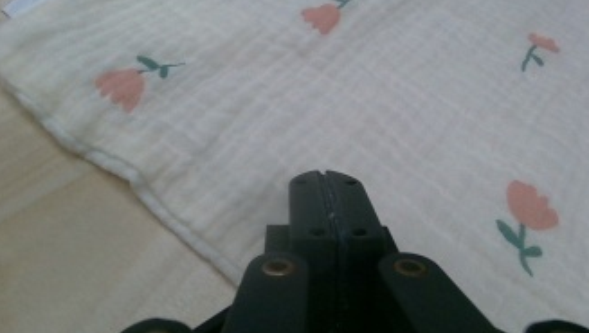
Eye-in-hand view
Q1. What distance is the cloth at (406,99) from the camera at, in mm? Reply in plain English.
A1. Its depth is about 141 mm.

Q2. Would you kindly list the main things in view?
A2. Floral cloth, wooden surface, black gripper

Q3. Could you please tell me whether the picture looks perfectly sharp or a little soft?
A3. A little soft

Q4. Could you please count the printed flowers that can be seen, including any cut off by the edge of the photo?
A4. There are four printed flowers in view.

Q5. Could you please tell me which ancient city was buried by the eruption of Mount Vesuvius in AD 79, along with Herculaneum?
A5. Pompeii

